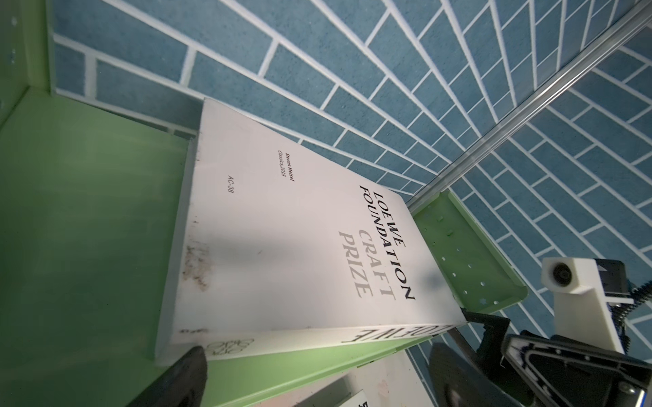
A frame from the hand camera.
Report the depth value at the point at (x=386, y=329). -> Approx. 0.178 meters
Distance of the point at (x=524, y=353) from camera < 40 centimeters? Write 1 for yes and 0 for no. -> 1
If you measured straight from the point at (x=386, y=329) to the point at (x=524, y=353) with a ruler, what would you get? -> Approx. 0.091 meters
